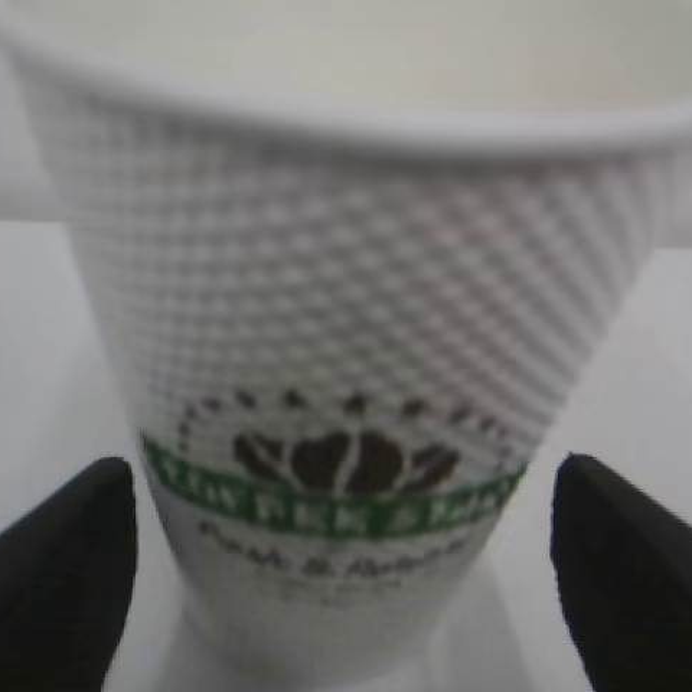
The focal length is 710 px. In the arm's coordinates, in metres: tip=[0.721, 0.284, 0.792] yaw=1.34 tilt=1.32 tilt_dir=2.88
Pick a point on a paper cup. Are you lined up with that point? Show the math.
Paper cup: pixel (362, 316)
Going straight down, the gripper lands at: (322, 626)
Gap right in the picture ≈ -0.006 m, after correcting for the viewing angle (in raw pixels, the point is right of the landing spot)
Gap up in the picture ≈ -0.026 m, after correcting for the viewing angle (in raw pixels, the point is above the landing spot)
Picture right, in the arm's axes = (cos(yaw), sin(yaw)) = (cos(1.34), sin(1.34)) = (0.229, 0.973)
Picture up, in the arm's axes = (-sin(yaw), cos(yaw)) = (-0.973, 0.229)
Move = gap right * picture right + gap up * picture up = -0.006 * (0.229, 0.973) + (-0.026) * (-0.973, 0.229) = (0.024, -0.012) m
Target = tip + move = (0.721, 0.284) + (0.024, -0.012) = (0.745, 0.272) m
Length of the move = sqrt(0.024^2 + (-0.012)^2) = 0.027 m
Lined up (within 0.02 m)? 0.027 >= 0.02, so no
